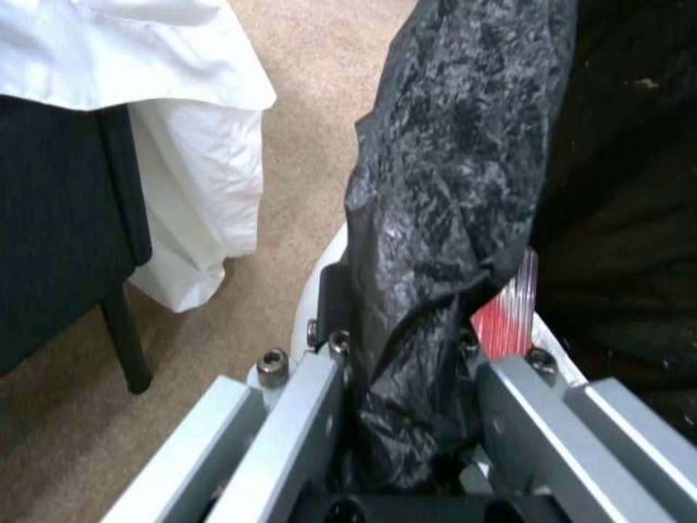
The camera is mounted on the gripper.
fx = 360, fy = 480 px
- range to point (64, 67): 17.1 cm
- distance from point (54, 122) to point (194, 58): 7.9 cm
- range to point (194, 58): 20.7 cm
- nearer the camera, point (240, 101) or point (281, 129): point (240, 101)
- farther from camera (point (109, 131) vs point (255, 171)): point (255, 171)
